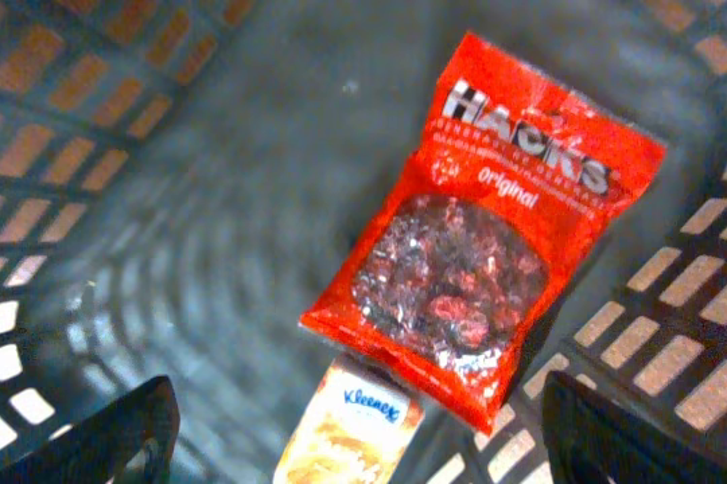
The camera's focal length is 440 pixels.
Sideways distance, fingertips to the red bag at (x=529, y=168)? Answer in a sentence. Seen from the wrist camera, the red bag at (x=529, y=168) is offset from the fingertips by 76 mm right.
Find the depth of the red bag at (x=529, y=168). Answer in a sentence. In this image, the depth of the red bag at (x=529, y=168) is roughly 197 mm.
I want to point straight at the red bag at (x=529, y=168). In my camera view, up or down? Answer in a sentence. In the gripper's camera frame, the direction toward the red bag at (x=529, y=168) is up.
